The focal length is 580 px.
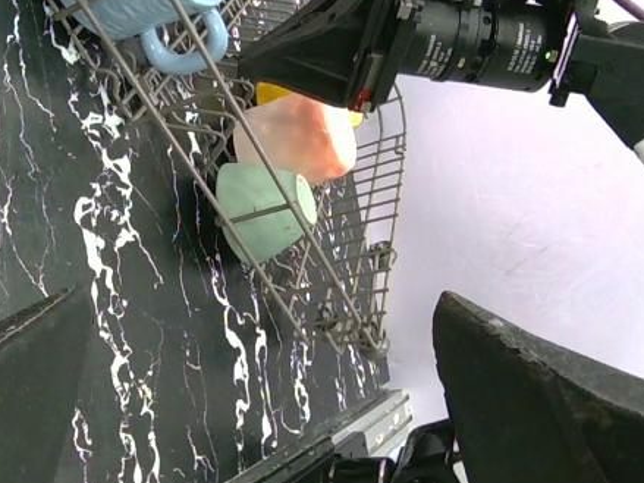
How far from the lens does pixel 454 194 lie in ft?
2.71

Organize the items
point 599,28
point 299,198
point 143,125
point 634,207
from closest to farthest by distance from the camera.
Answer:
point 599,28 → point 143,125 → point 299,198 → point 634,207

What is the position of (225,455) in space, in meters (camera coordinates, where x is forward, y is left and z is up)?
(0.444, 0.076, -0.166)

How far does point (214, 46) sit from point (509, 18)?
0.19 meters

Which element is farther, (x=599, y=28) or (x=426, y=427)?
(x=426, y=427)

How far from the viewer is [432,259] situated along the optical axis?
0.84 meters

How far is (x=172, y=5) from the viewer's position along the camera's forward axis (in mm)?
327

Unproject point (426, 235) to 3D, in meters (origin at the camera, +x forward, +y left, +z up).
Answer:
(0.841, -0.147, 0.009)

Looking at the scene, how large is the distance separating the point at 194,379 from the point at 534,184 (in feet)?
1.81

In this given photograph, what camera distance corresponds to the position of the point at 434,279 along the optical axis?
0.83 m

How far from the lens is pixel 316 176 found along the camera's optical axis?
1.705ft

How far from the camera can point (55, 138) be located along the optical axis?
0.34 meters

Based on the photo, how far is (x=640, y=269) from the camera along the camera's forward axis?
739mm

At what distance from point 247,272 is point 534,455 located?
1.444ft

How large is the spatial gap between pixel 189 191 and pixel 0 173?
176mm

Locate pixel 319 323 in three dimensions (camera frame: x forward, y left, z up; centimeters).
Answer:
(58.0, 0.4, -8.2)

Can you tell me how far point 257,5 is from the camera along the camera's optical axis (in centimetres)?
65.2

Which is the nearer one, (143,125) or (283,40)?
(283,40)

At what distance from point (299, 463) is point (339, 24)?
38.9 centimetres

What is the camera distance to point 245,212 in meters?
0.45

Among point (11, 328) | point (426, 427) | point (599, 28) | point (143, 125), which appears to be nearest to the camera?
point (11, 328)

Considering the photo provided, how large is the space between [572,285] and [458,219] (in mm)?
167

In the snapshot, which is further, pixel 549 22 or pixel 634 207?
pixel 634 207
